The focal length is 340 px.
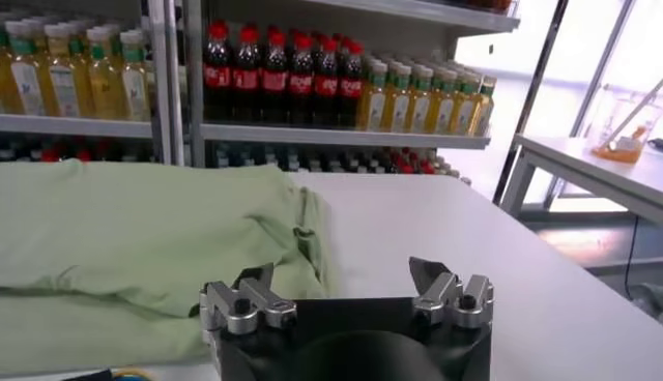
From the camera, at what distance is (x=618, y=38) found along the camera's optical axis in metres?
1.808

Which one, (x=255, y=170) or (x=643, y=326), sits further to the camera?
(x=255, y=170)

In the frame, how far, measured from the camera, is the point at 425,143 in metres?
1.051

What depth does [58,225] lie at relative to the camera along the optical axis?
12.22 inches

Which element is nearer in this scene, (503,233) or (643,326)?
(643,326)

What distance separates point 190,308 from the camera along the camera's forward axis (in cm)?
24.4

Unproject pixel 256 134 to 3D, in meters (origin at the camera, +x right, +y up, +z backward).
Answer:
(-0.211, 0.161, -0.911)

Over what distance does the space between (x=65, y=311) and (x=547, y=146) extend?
3.245 ft

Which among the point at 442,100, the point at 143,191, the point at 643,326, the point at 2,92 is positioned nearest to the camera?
the point at 643,326

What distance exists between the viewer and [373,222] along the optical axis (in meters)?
0.394

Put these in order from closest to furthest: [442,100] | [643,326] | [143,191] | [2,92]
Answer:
1. [643,326]
2. [143,191]
3. [2,92]
4. [442,100]

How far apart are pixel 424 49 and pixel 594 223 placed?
1.908m

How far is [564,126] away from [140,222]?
232.2 centimetres

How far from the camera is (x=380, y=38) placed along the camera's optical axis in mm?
1251

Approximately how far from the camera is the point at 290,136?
936 millimetres

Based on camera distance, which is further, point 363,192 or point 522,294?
point 363,192

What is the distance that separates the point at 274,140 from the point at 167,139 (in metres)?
0.274

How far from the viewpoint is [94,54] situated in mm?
781

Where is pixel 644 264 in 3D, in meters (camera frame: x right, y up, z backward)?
(1.390, -0.313, -1.532)

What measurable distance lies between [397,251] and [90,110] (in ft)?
2.799

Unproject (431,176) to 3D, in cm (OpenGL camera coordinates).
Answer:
(15.4, 2.9, -55.2)

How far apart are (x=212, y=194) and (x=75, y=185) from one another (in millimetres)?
146

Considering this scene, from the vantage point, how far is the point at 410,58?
46.10 inches
